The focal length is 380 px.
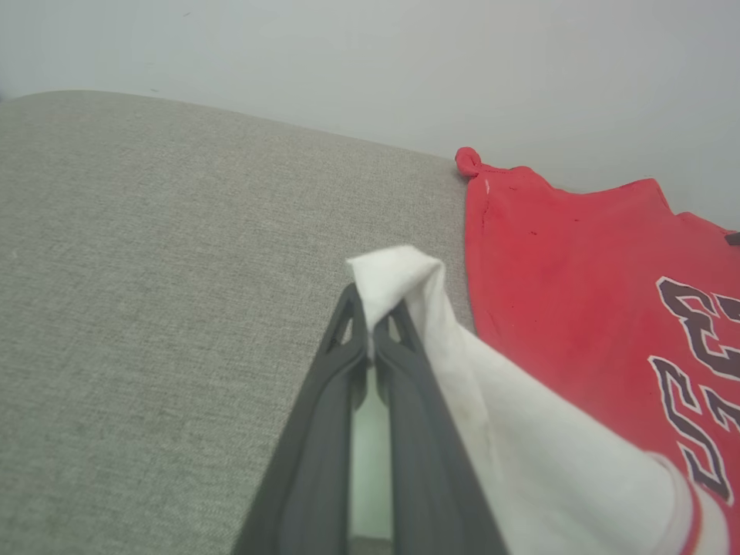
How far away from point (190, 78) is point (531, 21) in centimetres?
47.6

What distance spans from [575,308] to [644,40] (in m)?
0.450

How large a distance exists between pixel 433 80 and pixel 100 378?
0.507 m

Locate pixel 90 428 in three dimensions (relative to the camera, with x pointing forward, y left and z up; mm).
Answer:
(140, 102, -55)

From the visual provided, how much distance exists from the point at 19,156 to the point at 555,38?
1.847 feet

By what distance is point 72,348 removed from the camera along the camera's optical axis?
0.523 ft

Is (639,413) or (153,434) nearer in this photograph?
(153,434)

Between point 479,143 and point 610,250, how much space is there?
12.71 inches

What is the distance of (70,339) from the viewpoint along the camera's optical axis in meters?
0.162

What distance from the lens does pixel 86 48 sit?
0.531 metres

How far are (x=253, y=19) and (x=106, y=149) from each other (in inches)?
12.76

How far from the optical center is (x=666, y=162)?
53.4 centimetres

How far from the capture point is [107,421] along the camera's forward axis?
142 millimetres

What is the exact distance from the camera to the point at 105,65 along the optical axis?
1.788 feet

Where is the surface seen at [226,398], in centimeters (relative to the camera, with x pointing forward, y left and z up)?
(15.4, 5.7, -4.8)

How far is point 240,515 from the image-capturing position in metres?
0.129

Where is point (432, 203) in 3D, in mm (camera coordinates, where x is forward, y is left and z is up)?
(291, -49, 58)

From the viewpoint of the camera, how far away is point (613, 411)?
6.88 inches

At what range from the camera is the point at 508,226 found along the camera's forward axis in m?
0.281

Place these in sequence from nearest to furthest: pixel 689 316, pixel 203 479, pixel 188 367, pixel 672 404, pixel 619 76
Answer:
pixel 203 479 < pixel 188 367 < pixel 672 404 < pixel 689 316 < pixel 619 76

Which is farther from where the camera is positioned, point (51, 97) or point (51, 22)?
point (51, 22)

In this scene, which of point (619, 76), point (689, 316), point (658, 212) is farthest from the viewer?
point (619, 76)

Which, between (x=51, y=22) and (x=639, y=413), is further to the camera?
(x=51, y=22)
